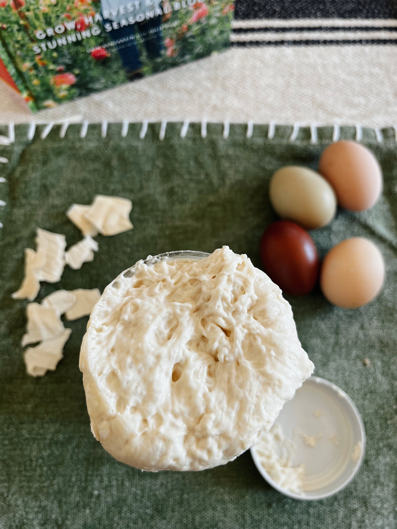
Not the length, the width: how wide is the white plastic lid? Tell me briefly.
Close to 8.4 centimeters.
What is the real-world size of the dried starter flake at pixel [50, 255] at its longest? Tell me briefly.
3.8 centimeters, roughly.
I need the width of the brown egg at pixel [352, 273]. Tell me briefly.
That'd be about 4.5 centimeters.
The bubbly sourdough starter width? Tell me briefly.
11.0 centimeters wide.
Tell me the distance from the camera to the white plastic lid. Tell me briefly.
The white plastic lid sits about 40.7 centimeters away.
Please compute the straight-line distance between the white plastic lid at pixel [321, 438] and the brown egg at pixel [352, 273]. Tell me briefly.
I get 11.8 centimeters.
Width of the dark maroon egg at pixel [289, 257] please. Tell me briefly.
My estimate is 4.0 centimeters.
In this image, is the dried starter flake at pixel [50, 255] narrower than 3.9 centimeters? True or false?
true
